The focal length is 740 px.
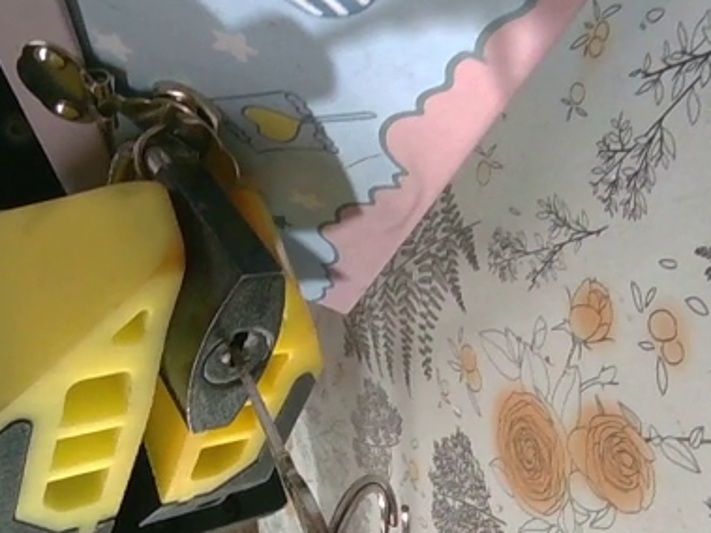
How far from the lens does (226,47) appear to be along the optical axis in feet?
0.323

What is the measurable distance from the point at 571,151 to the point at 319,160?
10.8cm

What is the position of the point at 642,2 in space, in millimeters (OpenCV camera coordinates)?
(65, -60, 171)

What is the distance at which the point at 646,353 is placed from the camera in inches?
7.05

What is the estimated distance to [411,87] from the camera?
0.095m

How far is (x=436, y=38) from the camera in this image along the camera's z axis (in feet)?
0.287

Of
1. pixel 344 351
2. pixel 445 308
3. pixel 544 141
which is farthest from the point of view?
pixel 344 351

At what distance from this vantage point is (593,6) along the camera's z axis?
186mm

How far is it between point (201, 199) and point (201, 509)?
0.084 meters

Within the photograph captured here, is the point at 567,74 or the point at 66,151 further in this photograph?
the point at 567,74

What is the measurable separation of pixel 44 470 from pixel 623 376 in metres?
0.139

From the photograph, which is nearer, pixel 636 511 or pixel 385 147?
pixel 385 147

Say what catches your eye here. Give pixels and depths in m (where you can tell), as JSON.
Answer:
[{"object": "key", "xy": [282, 449]}, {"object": "small dark padlock", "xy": [216, 344], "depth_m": 0.106}, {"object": "pale blue-lilac tin", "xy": [338, 40], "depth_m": 0.092}]

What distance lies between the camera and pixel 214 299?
10.1 cm

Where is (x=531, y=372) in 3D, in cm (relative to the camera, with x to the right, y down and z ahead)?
(5.4, 3.3, 22.7)

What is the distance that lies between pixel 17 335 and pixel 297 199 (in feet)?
0.158

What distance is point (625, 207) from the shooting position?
181mm

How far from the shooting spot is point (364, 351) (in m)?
0.363
